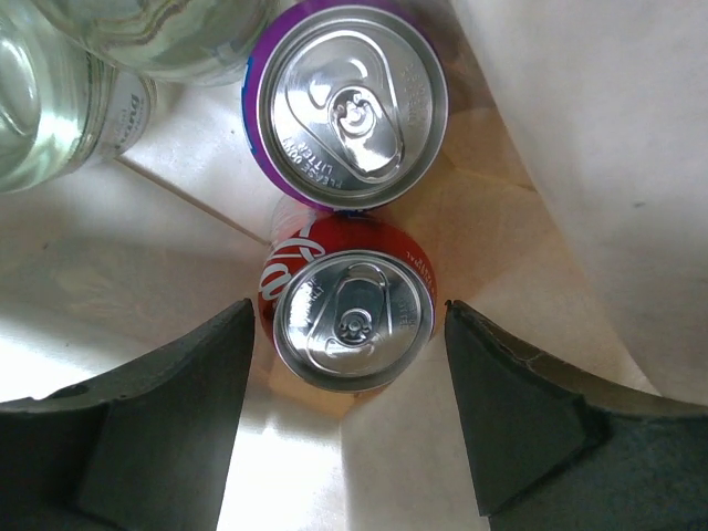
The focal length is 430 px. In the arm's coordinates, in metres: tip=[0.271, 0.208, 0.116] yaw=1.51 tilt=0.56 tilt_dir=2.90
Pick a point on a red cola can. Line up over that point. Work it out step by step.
Red cola can: at (347, 288)
Going straight down, the gripper lands at: (348, 315)
Gap right in the image: about -0.001 m
Gap up in the image: about 0.012 m
Image right, in the arm's axes = (cos(yaw), sin(yaw)) = (cos(1.51), sin(1.51)) = (0.061, 0.998)
Image up, in the arm's axes = (-sin(yaw), cos(yaw)) = (-0.998, 0.061)
Move = gap right * image right + gap up * image up = -0.001 * (0.061, 0.998) + 0.012 * (-0.998, 0.061) = (-0.012, 0.000) m
Goal = tip + move = (0.271, 0.208) + (-0.012, 0.000) = (0.259, 0.208) m
Distance to move = sqrt((-0.012)^2 + 0.000^2) = 0.012 m
Already lined up (within 0.02 m)? 0.012 < 0.02, so yes
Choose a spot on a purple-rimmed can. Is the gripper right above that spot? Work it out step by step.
Purple-rimmed can: at (345, 89)
Going straight down, the gripper lands at: (348, 315)
Gap right in the image: about -0.001 m
Gap up in the image: about 0.072 m
Image right, in the arm's axes = (cos(yaw), sin(yaw)) = (cos(1.51), sin(1.51)) = (0.061, 0.998)
Image up, in the arm's axes = (-sin(yaw), cos(yaw)) = (-0.998, 0.061)
Move = gap right * image right + gap up * image up = -0.001 * (0.061, 0.998) + 0.072 * (-0.998, 0.061) = (-0.072, 0.003) m
Goal = tip + move = (0.271, 0.208) + (-0.072, 0.003) = (0.199, 0.211) m
Distance to move = sqrt((-0.072)^2 + 0.003^2) = 0.072 m
Lined up (within 0.02 m)? 0.072 >= 0.02, so no
